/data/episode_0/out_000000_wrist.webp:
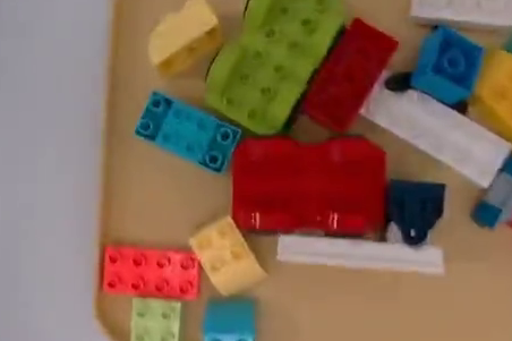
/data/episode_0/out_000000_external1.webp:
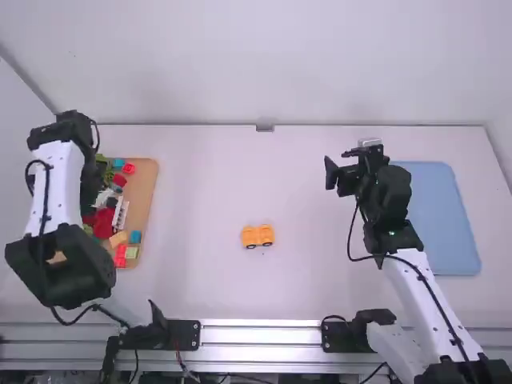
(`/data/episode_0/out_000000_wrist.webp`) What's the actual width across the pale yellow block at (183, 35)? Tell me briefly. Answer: The pale yellow block at (183, 35): about 1.9 inches.
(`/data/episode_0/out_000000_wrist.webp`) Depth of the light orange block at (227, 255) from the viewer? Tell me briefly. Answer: Around 11.2 inches.
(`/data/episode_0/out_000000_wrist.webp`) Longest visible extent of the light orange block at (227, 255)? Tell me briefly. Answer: 2.0 inches.
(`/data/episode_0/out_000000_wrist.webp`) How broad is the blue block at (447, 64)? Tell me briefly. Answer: Roughly 1.5 inches.
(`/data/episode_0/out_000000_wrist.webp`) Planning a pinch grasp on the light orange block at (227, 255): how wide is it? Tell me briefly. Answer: I'd say 1.3 inches.
